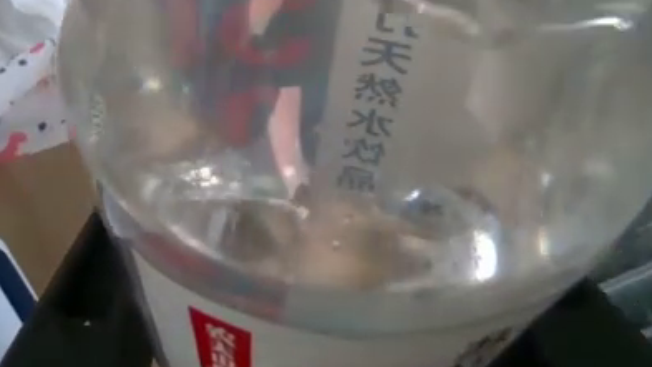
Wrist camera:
I'd like the distance from the camera to pixel (x=0, y=135). (in cm) No need to be exact. Answer in a sentence.
I'd say 31cm.
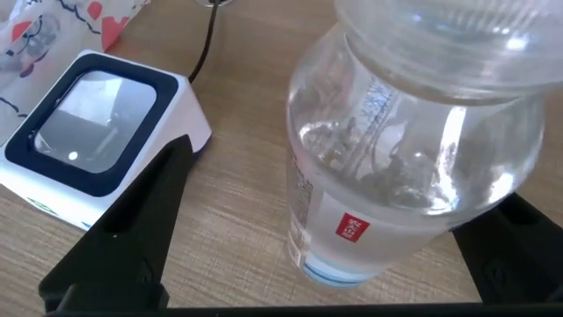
I'd like the distance from the camera to pixel (x=273, y=128). (in cm) No need to be exact. Answer in a sentence.
I'd say 25cm.
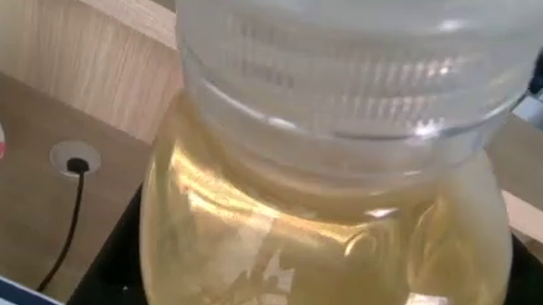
I'd like the distance from the camera to pixel (x=54, y=7). (in cm) No need to be exact. Answer in a sentence.
I'd say 47cm.
